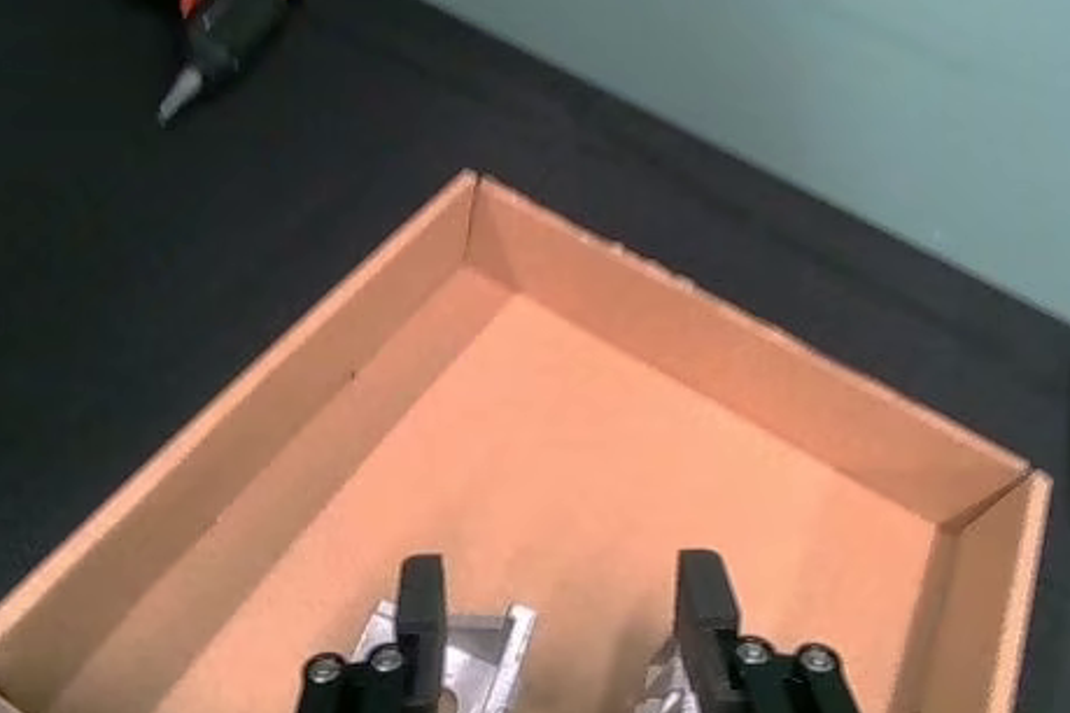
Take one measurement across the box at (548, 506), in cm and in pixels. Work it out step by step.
Real size ≈ 24.9 cm
Endpoints: (103, 506), (1045, 506)
Apparent size = 1045 - 103 = 942 px
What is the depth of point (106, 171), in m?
0.341
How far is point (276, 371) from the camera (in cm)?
24.9
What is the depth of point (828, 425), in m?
0.293
